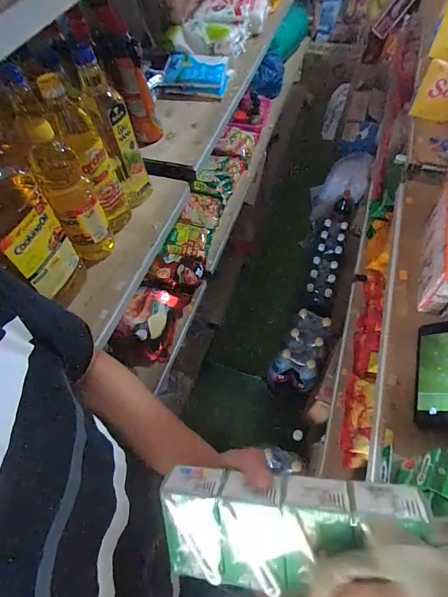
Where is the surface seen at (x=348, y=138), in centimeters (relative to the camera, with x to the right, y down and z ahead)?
(70.4, -90.3, 193.5)

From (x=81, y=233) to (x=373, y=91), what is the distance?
2.199 metres

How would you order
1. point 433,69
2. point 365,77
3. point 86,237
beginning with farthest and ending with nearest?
point 365,77 > point 433,69 > point 86,237

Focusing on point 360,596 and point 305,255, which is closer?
point 360,596

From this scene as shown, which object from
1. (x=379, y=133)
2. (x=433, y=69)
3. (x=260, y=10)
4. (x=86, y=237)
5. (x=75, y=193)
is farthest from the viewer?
(x=379, y=133)

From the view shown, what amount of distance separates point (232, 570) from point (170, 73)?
1151mm

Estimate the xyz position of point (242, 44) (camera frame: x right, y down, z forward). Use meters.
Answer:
(0.061, -0.846, 1.142)

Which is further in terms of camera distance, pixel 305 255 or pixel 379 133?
pixel 379 133

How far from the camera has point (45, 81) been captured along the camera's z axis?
0.527 m

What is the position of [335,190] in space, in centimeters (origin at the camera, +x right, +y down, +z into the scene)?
(60.8, -58.8, 187.2)

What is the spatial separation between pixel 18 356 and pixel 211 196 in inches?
43.97

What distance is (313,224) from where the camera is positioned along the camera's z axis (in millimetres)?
1729

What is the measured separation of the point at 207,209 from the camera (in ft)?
4.131

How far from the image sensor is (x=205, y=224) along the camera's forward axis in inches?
49.87

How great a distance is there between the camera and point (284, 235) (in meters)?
1.694

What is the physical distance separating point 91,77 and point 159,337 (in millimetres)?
640

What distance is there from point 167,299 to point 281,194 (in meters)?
0.892

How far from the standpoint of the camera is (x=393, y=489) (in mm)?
251

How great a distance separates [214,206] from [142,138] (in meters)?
0.450

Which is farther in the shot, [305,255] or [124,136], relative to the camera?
[305,255]

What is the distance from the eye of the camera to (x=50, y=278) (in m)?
0.563

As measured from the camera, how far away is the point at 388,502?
0.242 meters

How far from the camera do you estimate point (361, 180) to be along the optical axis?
178.4cm
